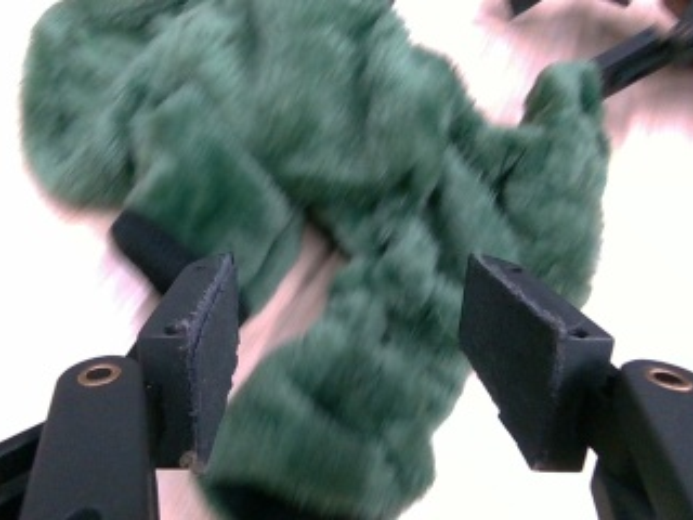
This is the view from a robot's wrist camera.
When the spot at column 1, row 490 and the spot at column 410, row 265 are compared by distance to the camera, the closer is the spot at column 1, row 490.
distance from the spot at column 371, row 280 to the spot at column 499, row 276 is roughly 64 millimeters
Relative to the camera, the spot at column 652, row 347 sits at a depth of 191 millimeters.
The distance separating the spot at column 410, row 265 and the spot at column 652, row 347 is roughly 113 millimeters.
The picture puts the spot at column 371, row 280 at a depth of 151 millimeters.
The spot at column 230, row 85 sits 147 millimeters from the camera.
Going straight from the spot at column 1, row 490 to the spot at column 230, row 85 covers 125 millimeters.
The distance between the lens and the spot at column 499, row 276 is 90 millimeters.
